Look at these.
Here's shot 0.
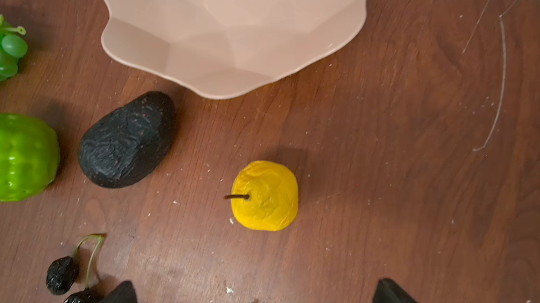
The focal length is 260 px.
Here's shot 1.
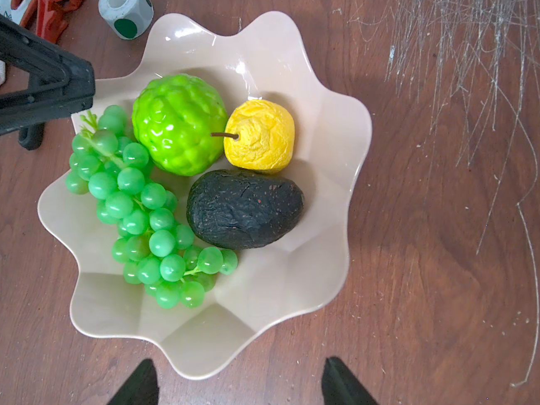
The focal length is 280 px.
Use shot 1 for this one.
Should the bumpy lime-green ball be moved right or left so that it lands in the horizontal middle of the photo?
right
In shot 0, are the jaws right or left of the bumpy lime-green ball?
right
